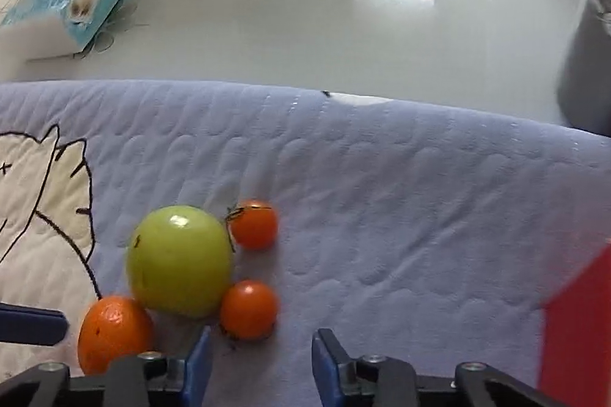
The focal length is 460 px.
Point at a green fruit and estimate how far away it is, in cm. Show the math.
Position in the image: (178, 256)
Edges: (169, 311), (191, 207)
Size in pixels = sqrt((191 - 169)^2 + (311 - 207)^2) = 106 px
Actual size: about 4.3 cm
Distance = focal length * actual size / size in pixels = 460 * 4.3 / 106 = 18.7 cm
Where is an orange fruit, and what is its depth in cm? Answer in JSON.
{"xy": [117, 325], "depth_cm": 17.6}
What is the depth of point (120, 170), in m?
0.24
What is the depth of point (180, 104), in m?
0.24
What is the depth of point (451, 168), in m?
0.19
